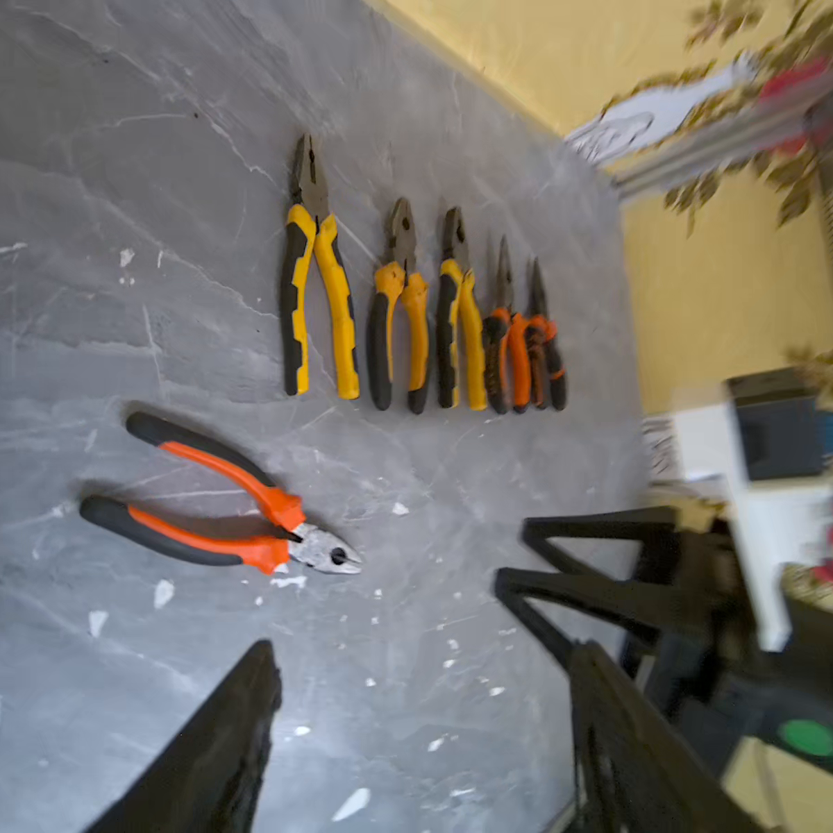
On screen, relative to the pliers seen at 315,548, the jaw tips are lower.
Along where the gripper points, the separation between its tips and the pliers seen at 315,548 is 16.6 cm.
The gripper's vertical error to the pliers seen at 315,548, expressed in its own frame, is 12.6 cm down.
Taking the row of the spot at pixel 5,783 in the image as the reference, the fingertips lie above it.
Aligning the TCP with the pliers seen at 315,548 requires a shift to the left.
